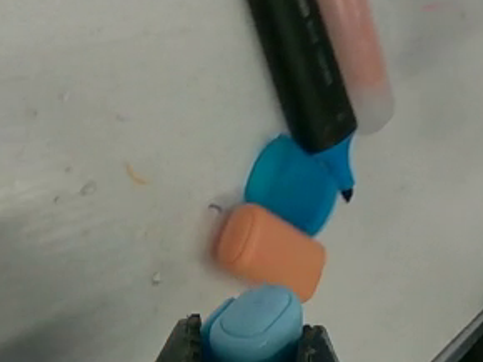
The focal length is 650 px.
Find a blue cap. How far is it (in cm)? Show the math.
Position in the image: (290, 182)
Endpoints: (256, 162), (333, 205)
Apparent size = sqrt((333 - 256)^2 + (205 - 162)^2) = 88 px
Physical size: about 3.2 cm
Depth = focal length * physical size / apparent size = 650 * 3.2 / 88 = 23.6 cm
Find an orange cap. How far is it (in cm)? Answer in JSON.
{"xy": [262, 249], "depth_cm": 20.5}
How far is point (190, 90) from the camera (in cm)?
19.8
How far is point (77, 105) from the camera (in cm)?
17.1
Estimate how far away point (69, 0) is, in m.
0.165
